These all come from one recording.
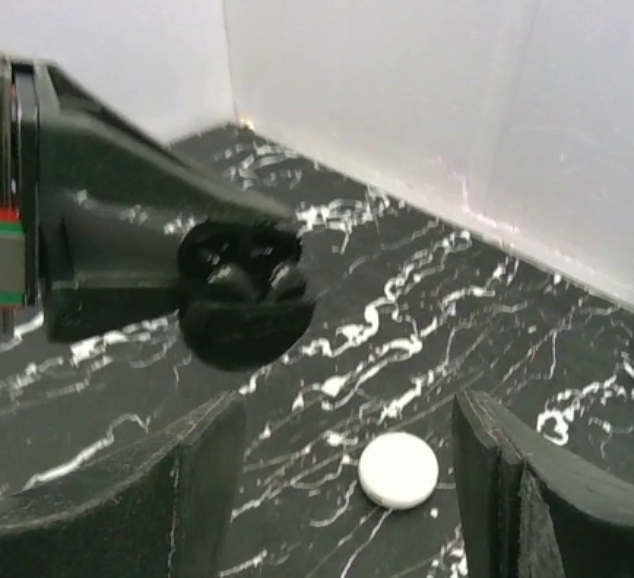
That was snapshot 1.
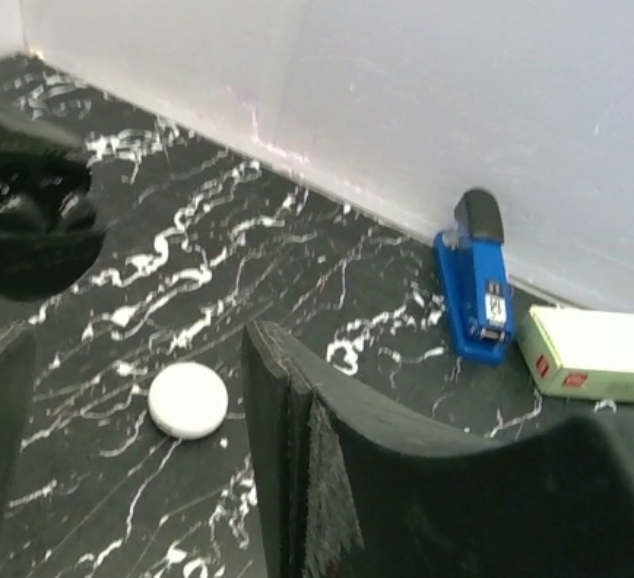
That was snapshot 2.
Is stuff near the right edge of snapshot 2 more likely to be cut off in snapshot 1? yes
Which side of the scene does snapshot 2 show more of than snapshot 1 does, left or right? right
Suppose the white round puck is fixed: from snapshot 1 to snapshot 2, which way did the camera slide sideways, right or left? right
